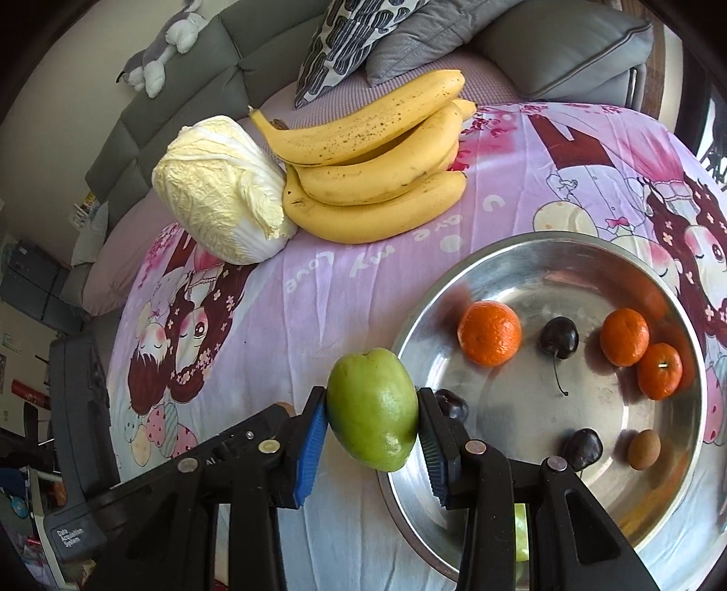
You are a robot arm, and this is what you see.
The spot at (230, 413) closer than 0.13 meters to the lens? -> no
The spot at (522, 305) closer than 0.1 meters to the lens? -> no
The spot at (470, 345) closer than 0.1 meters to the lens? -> no
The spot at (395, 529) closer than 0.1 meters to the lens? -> no
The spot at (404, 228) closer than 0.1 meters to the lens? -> no
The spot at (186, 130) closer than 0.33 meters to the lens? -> yes
